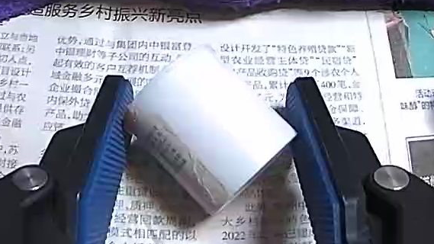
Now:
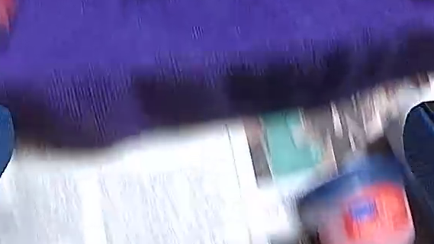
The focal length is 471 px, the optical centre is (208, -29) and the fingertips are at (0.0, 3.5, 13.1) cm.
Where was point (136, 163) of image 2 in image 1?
[265, 35]
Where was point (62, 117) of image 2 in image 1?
out of view
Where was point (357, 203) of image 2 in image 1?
out of view
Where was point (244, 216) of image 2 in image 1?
[381, 106]
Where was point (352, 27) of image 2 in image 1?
out of view
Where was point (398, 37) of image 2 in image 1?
out of view
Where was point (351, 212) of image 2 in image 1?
out of view
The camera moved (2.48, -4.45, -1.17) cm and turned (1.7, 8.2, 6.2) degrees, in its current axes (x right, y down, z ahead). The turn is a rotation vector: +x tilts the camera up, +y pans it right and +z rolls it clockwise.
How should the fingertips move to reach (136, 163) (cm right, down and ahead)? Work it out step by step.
Match in image 1: (265, 35)
Lens distortion: too large to triangulate
Depth by eye ≈ 15.5 cm
Right of the camera ≈ -2.5 cm
Down from the camera ≈ 6.8 cm
From the fingertips = (right, down, depth) − fingertips = (-2.5, 6.8, 15.5) − (0.0, 3.5, 13.1) = (-2.5, 3.3, 2.4) cm
Would closing now pinch that exact spot? no
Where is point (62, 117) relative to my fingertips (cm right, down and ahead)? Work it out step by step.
Match in image 1: out of view, so can't triangulate
Depth by eye ≈ 13.8 cm
Right of the camera ≈ -4.6 cm
Down from the camera ≈ 4.6 cm
From the fingertips = (right, down, depth) − fingertips = (-4.6, 4.6, 13.8) − (0.0, 3.5, 13.1) = (-4.6, 1.1, 0.7) cm
Would closing now pinch that exact spot? maybe
